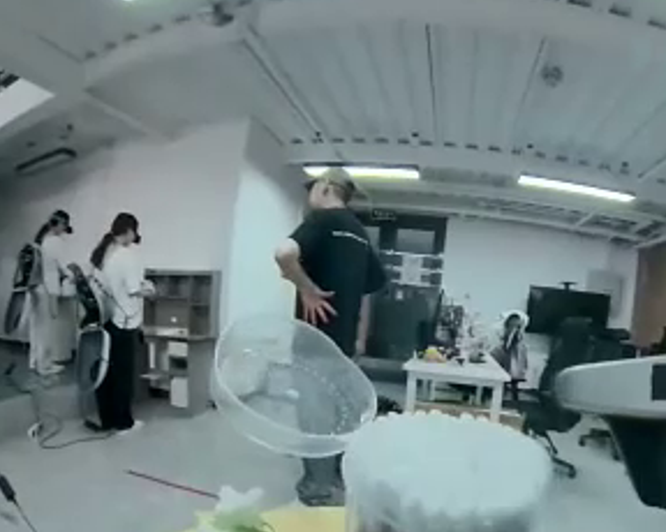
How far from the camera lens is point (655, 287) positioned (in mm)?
3454

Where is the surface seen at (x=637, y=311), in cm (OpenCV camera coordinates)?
(428.1, 38.2, 379.7)

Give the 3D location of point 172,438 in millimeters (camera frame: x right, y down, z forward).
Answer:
(-1272, 1201, 2413)

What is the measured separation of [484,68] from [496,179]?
2.042 metres

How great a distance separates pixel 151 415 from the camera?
9.483ft

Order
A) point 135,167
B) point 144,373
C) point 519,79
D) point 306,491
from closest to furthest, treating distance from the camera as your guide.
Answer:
point 306,491, point 519,79, point 144,373, point 135,167

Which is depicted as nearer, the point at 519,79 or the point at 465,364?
the point at 465,364

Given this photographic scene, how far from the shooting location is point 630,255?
407.4 centimetres

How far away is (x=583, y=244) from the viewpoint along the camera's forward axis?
170.61 inches

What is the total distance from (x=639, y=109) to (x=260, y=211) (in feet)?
11.588

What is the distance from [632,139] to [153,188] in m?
4.615

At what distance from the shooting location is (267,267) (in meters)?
3.913

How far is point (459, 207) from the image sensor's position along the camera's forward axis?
188.24 inches

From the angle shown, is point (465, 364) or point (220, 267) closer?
point (465, 364)

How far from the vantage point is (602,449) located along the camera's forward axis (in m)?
2.200

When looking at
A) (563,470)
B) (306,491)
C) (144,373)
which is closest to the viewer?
(306,491)

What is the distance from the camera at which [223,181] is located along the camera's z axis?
3.548 m

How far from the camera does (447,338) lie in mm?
3005

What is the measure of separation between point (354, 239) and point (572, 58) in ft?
6.466

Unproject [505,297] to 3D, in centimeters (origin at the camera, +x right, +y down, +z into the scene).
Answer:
(241.0, 35.5, 456.3)

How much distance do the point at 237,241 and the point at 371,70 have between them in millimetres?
1866

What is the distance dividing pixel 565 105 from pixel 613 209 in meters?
1.997

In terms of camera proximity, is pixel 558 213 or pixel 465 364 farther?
pixel 558 213
